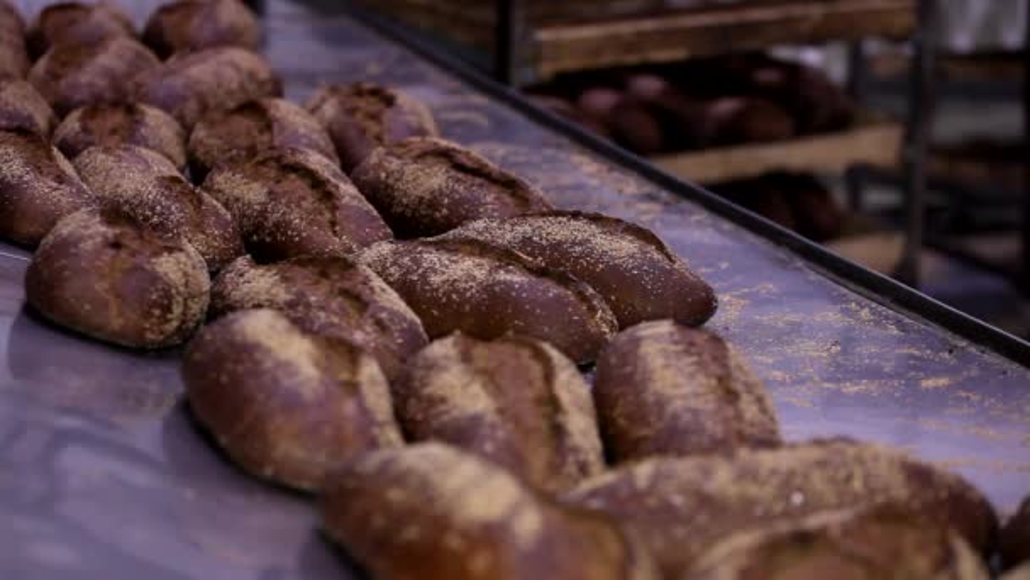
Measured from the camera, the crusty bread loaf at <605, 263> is 1.66 m away.
